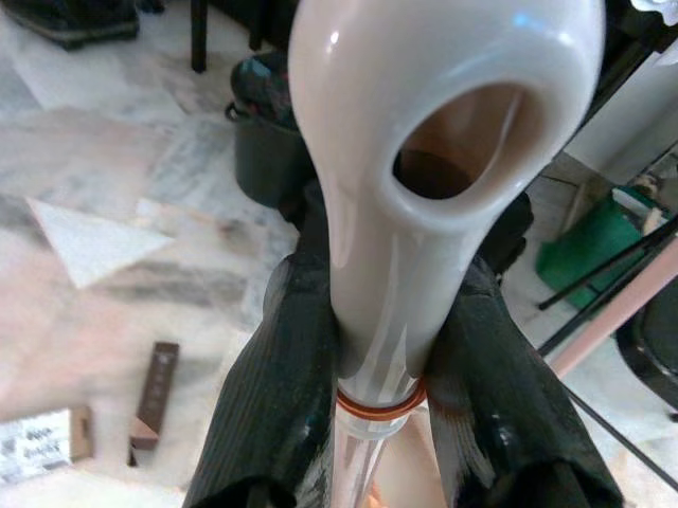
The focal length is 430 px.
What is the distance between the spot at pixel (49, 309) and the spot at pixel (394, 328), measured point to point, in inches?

37.3 in

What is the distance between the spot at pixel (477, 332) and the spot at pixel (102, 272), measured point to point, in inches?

38.1 in

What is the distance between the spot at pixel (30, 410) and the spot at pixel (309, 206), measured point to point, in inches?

23.3 in

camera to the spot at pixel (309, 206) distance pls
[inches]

33.3 in

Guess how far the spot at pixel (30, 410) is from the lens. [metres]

0.714 m

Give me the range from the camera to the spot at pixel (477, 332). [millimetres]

67 mm

